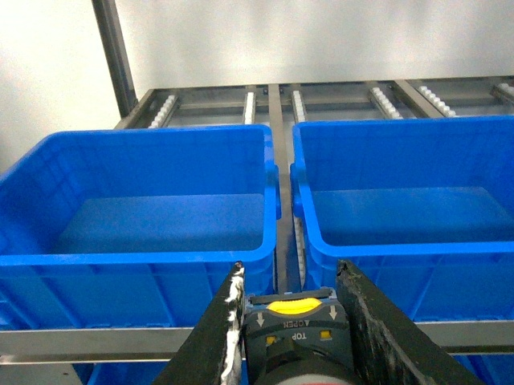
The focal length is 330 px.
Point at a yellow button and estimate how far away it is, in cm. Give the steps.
Pixel: (299, 306)
Opposite edges: (269, 309), (319, 304)
Apparent size = sqrt((319 - 269)^2 + (309 - 304)^2) = 50 px
Real size ≈ 1.4 cm
Distance = focal length * real size / apparent size = 330 * 1.4 / 50 = 9.2 cm
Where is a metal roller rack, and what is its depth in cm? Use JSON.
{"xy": [36, 356], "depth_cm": 45.5}
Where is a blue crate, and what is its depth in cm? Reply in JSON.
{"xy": [127, 224], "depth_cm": 62.1}
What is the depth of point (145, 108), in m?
1.070
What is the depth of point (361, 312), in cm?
7.8
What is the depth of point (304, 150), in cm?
62.0
